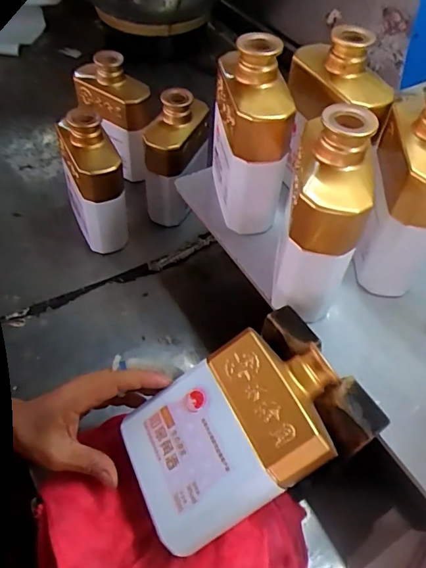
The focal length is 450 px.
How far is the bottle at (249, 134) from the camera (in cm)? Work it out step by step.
Opposite edges: (259, 32), (245, 234)
True size ≈ 20.0 cm
Size in the image = sqrt((259 - 245)^2 + (234 - 32)^2) = 202 px
Depth = focal length * true size / size in the image = 450 * 20.0 / 202 = 44.6 cm
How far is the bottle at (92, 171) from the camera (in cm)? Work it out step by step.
Opposite edges: (81, 108), (108, 254)
True size ≈ 19.3 cm
Size in the image = sqrt((108 - 81)^2 + (254 - 108)^2) = 148 px
Depth = focal length * true size / size in the image = 450 * 19.3 / 148 = 58.7 cm
